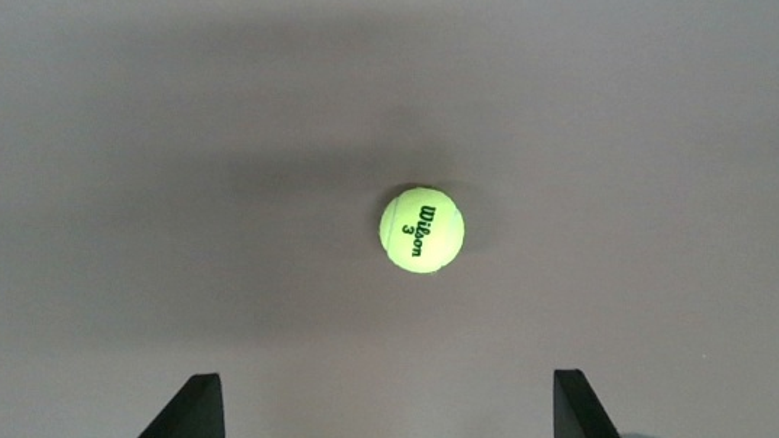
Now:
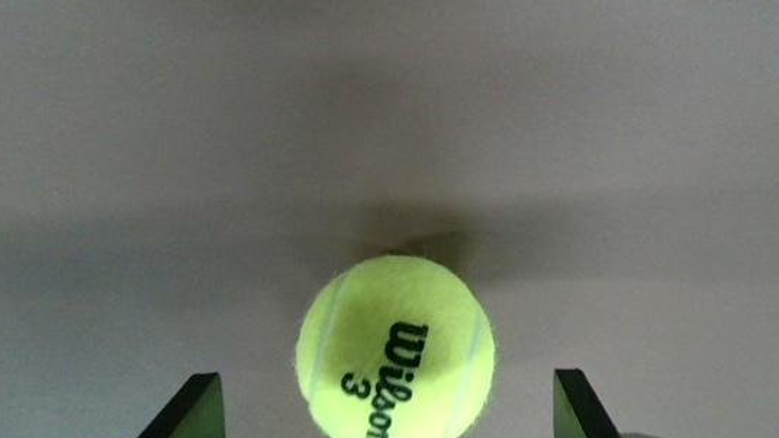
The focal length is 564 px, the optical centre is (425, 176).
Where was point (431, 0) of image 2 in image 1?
[437, 82]
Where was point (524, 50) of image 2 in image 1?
[475, 100]
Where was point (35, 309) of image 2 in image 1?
[252, 225]
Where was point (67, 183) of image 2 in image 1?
[279, 161]
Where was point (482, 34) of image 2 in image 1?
[457, 94]
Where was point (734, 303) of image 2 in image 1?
[580, 214]
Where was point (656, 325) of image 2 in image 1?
[546, 227]
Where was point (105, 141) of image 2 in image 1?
[299, 142]
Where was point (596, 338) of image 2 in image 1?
[518, 234]
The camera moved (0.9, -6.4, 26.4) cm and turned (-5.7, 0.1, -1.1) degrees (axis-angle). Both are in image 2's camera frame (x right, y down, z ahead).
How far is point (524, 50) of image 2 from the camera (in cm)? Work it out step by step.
In image 1: (475, 100)
Lens distortion: small
Without the rotation = (475, 100) rotated by (5.7, -0.1, 1.1) degrees = (477, 43)
Parallax in x = 477 - 524 = -47 px
Pixels from centre = 477 - 425 = 52 px
Depth = (focal length · move right - pixels from centre · move ahead) / parallax = (564 · 0.9 - 52 · 26.4) / (-47) = (507.6 - 1372.8) / (-47) = -865.2 / (-47) = 18.4 cm
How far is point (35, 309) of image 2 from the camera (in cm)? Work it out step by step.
In image 1: (252, 225)
Lens distortion: small
Without the rotation = (252, 225) rotated by (5.7, -0.1, 1.1) degrees = (251, 165)
Parallax in x = 251 - 35 = 216 px
Pixels from centre = 251 - 425 = -174 px
Depth = (focal length · move right - pixels from centre · move ahead) / parallax = (564 · 0.9 - (-174) · 26.4) / 216 = (507.6 - (-4593.6)) / 216 = 5101.2 / 216 = 23.6 cm
